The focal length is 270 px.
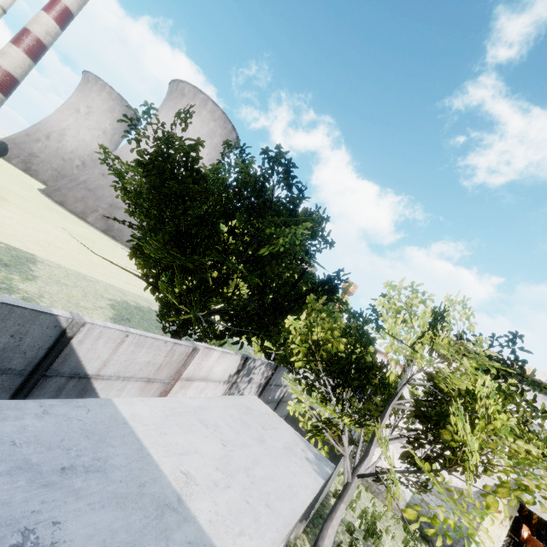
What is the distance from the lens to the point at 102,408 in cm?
299

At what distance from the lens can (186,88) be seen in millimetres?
71688

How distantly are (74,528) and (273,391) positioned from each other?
1125 cm

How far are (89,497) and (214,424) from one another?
225 cm

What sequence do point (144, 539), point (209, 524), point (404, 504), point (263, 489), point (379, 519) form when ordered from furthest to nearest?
point (404, 504) > point (379, 519) > point (263, 489) > point (209, 524) > point (144, 539)

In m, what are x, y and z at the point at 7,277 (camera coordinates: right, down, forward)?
(-12.72, 0.18, 13.06)

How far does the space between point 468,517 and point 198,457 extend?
192 inches

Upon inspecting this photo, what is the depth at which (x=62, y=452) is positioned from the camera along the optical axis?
2.22 metres

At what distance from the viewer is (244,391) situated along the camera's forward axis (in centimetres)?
1009

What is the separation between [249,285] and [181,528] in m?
6.39

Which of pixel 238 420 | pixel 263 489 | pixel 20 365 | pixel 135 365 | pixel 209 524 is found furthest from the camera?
pixel 135 365

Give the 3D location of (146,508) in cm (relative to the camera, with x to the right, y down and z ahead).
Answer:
(-103, 189, 221)

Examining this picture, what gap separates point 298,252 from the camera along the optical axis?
29.9 ft

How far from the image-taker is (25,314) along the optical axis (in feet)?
11.5

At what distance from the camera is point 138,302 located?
23.7 metres

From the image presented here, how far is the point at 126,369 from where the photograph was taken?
5.16m

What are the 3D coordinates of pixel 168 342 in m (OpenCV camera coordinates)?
(-2.18, 1.43, 5.69)

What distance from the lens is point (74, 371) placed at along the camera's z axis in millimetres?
4375

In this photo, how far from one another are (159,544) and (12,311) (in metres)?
3.14

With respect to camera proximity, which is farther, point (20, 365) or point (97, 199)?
point (97, 199)

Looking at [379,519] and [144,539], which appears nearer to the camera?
[144,539]

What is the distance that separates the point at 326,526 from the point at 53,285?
688 inches
